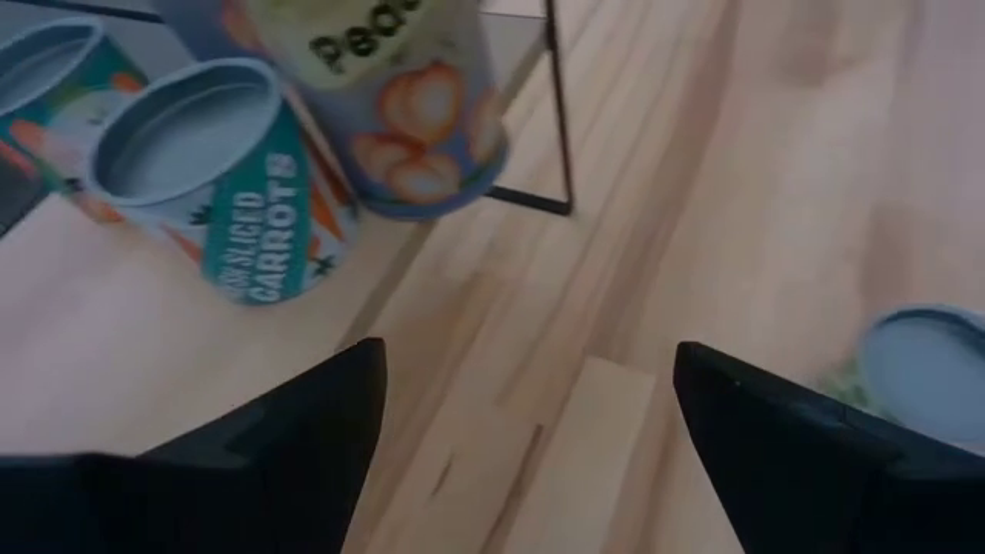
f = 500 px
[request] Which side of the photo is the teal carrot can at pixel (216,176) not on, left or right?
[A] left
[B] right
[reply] B
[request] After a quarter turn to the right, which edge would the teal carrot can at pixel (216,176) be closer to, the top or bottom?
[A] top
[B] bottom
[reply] A
